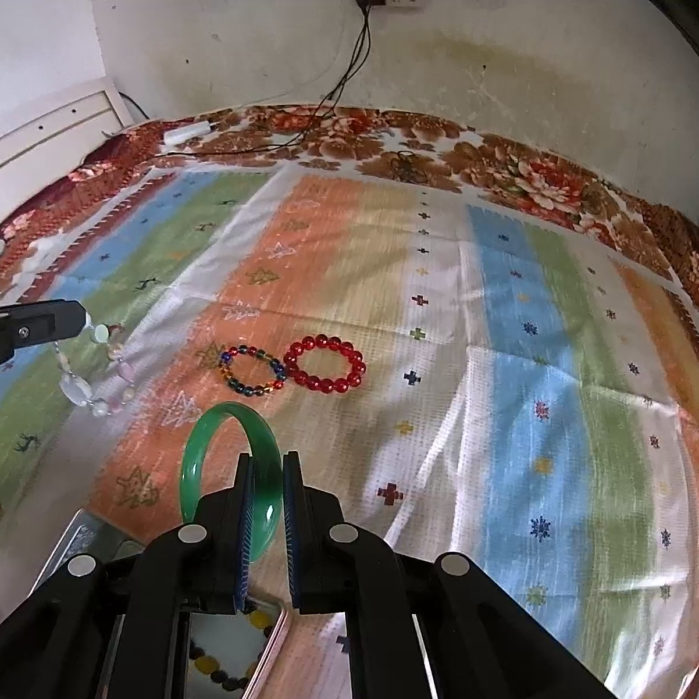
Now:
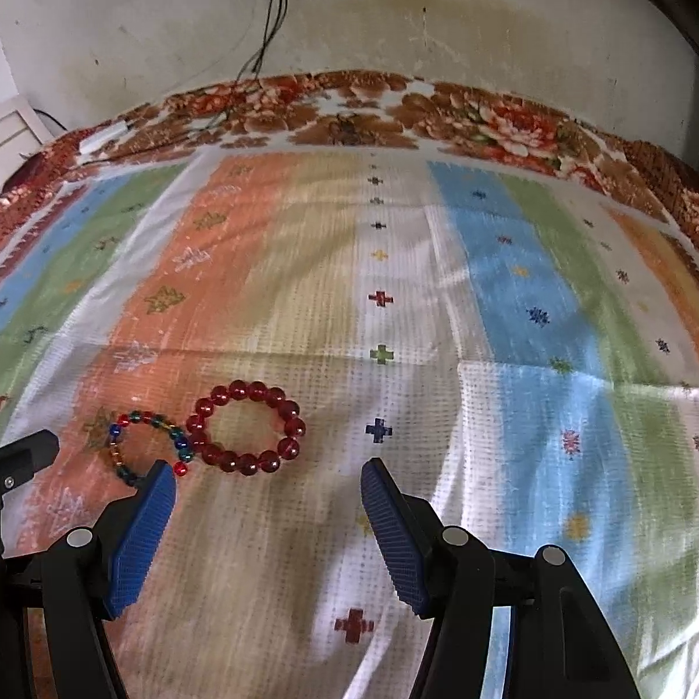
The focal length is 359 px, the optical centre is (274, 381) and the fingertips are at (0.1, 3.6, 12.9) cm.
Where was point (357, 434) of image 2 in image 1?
[398, 378]
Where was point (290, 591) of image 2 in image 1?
[349, 468]
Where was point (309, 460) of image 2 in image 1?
[365, 389]
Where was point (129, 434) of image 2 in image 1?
[237, 360]
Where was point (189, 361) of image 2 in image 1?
[284, 319]
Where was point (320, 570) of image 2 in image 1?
[370, 455]
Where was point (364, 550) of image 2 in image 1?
[398, 446]
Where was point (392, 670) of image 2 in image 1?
[414, 528]
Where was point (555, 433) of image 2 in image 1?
[530, 401]
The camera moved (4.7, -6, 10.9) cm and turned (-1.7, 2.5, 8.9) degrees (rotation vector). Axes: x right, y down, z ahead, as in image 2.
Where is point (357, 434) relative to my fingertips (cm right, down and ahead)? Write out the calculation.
Same point in image 1: (398, 378)
Lens distortion: small
With the camera's turn undone = (398, 378) rotated by (1.7, -2.5, -8.9) degrees = (378, 350)
Parallax in y = 350 - 434 = -84 px
Pixels from centre = 350 - 381 = -31 px
Depth = (focal length · move down - pixels from centre · move ahead) / parallax = (359 · (-6) - (-31) · 10.9) / (-84) = (-2154 - (-337.9)) / (-84) = -1816.1 / (-84) = 21.6 cm
Right of the camera ≈ 5.1 cm
Down from the camera ≈ 3.3 cm
Offset = (right, down, depth) - fingertips = (5.1, 3.3, 21.6) - (0.1, 3.6, 12.9) = (5.0, -0.3, 8.7) cm
Is that point where the fingertips would close? no
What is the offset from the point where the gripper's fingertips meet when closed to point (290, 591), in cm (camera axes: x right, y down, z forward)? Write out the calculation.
Same point in image 1: (349, 468)
Lens distortion: too large to triangulate
Depth by eye ≈ 16.5 cm
Right of the camera ≈ 0.9 cm
Down from the camera ≈ 11.1 cm
Offset = (right, down, depth) - fingertips = (0.9, 11.1, 16.5) - (0.1, 3.6, 12.9) = (0.8, 7.5, 3.6) cm
Is that point where the fingertips would close? no
